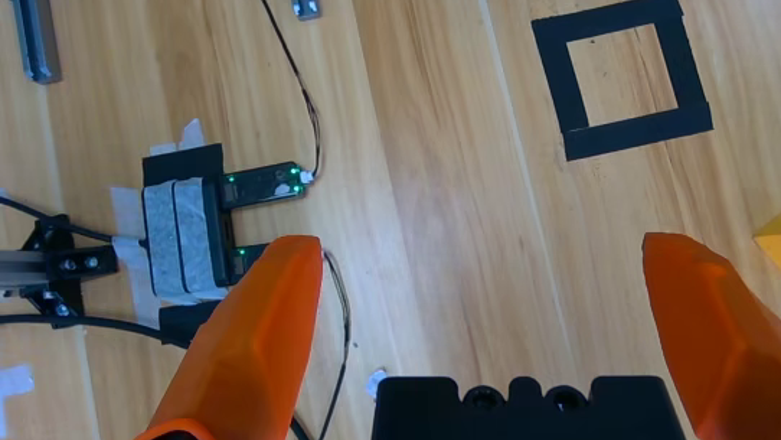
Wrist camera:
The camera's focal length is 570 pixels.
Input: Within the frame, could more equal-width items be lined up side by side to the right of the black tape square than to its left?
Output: no
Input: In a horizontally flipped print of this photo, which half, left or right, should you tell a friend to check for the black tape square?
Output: left
